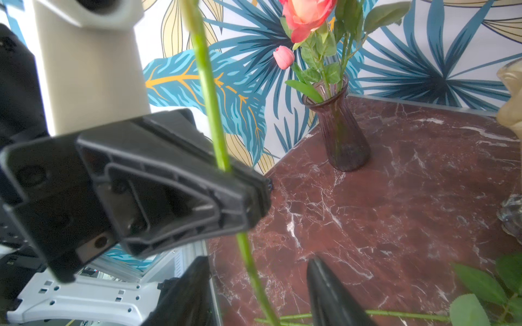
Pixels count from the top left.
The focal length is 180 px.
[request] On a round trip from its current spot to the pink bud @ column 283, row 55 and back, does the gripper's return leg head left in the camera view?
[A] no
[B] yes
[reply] B
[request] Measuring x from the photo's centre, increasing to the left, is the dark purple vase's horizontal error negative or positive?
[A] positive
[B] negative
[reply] B
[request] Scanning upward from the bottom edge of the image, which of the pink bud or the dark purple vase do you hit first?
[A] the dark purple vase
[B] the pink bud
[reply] A
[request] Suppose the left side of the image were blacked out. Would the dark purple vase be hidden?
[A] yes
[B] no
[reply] B
